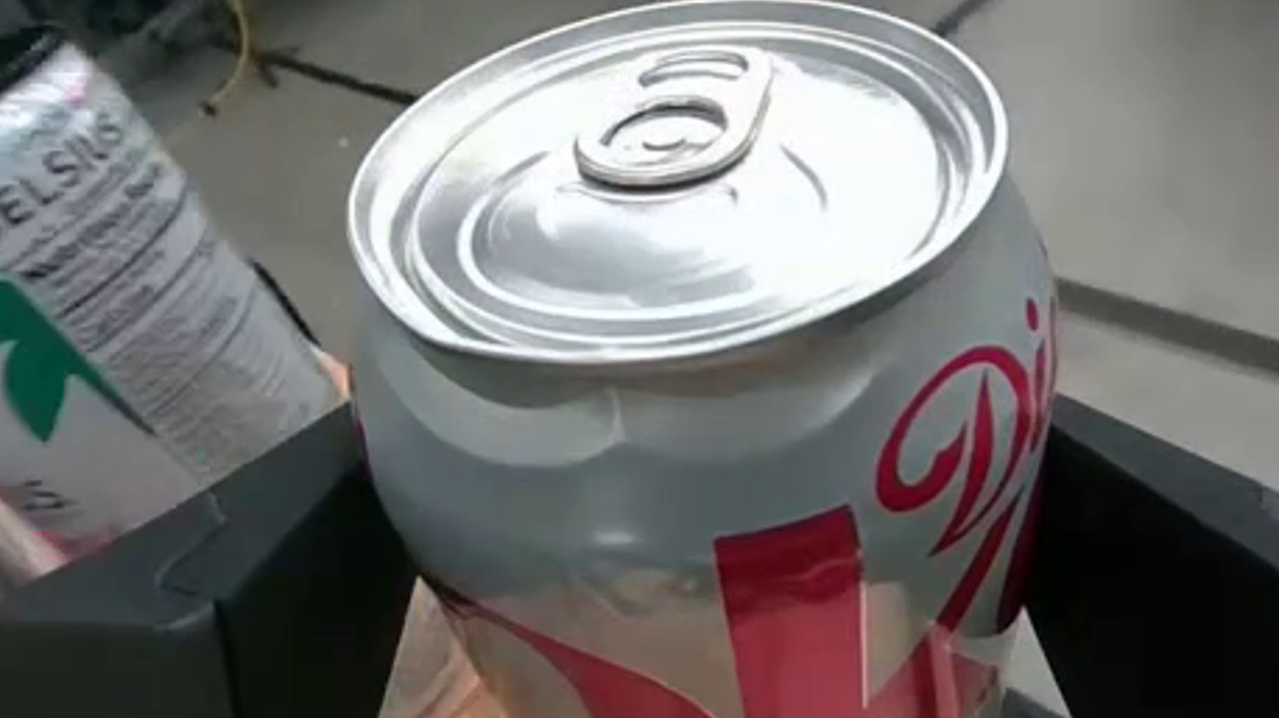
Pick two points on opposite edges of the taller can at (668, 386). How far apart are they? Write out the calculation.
Actual size ≈ 5.8 cm
Edge pixels: (356, 386), (1051, 386)
Apparent size = 1051 - 356 = 695 px
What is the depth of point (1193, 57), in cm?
201.6
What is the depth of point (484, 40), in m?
3.407
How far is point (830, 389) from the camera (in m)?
0.062
